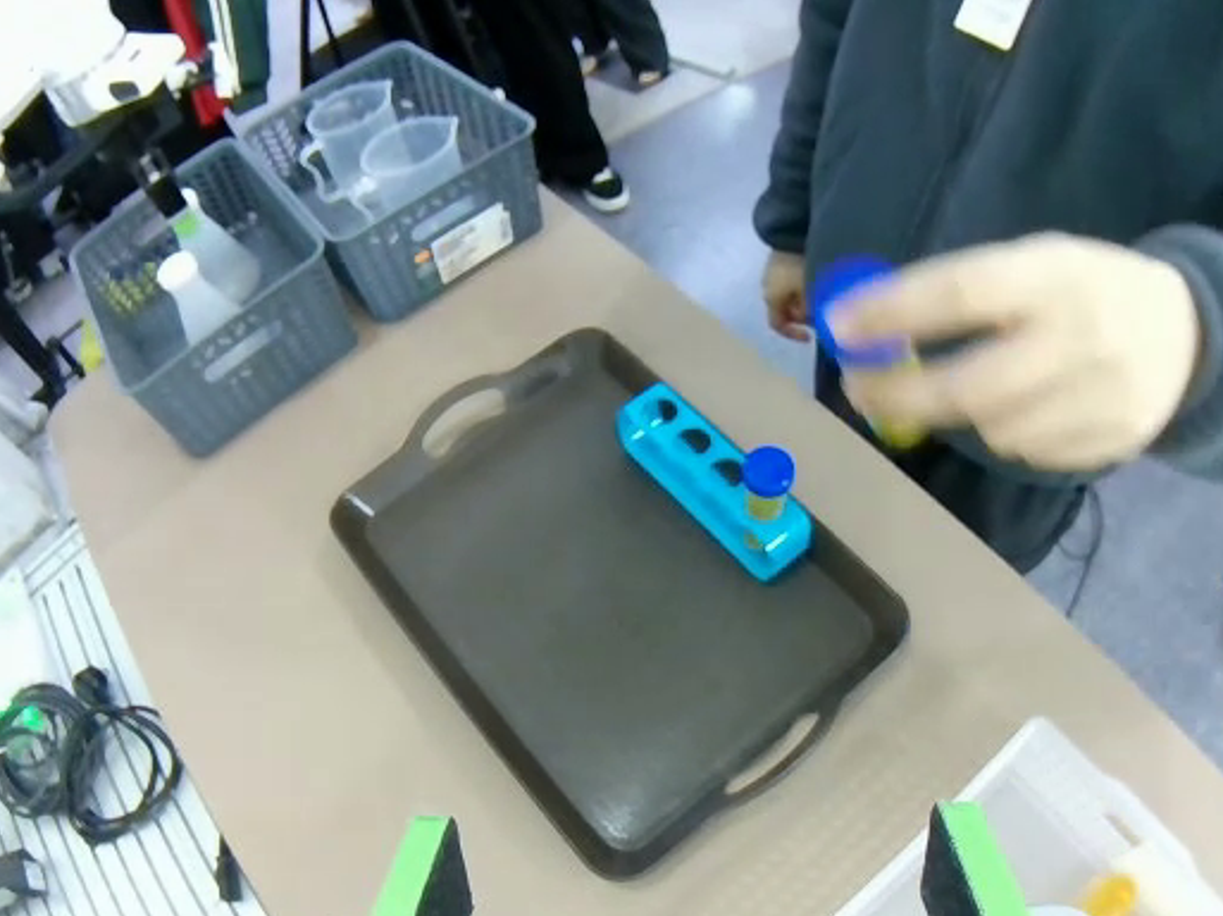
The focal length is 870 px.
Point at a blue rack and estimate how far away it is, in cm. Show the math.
Location: (668, 437)
Edge pixels: (628, 403), (797, 558)
Span in pixels = √((797 − 628)² + (558 − 403)²) = 229 px
Actual span ≈ 17.6 cm
Distance = focal length × actual span ÷ span in pixels = 870 × 17.6 ÷ 229 = 66.9 cm
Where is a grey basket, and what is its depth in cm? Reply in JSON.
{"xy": [382, 258], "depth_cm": 71.3}
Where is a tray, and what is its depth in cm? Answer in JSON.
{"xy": [642, 681], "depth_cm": 61.5}
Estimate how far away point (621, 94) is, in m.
2.370
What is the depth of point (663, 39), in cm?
238.2
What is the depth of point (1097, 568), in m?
1.637
